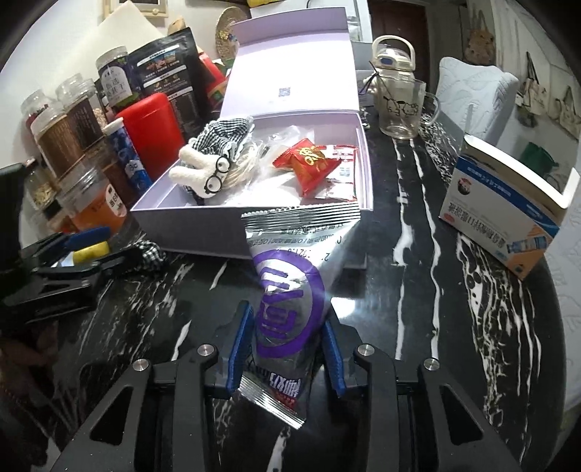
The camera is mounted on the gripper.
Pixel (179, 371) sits 6cm from the camera.
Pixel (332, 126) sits 28cm from the camera.
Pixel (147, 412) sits 4cm from the camera.
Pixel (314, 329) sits 10cm from the camera.
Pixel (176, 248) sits 21cm from the camera.
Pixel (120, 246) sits 25cm from the camera.
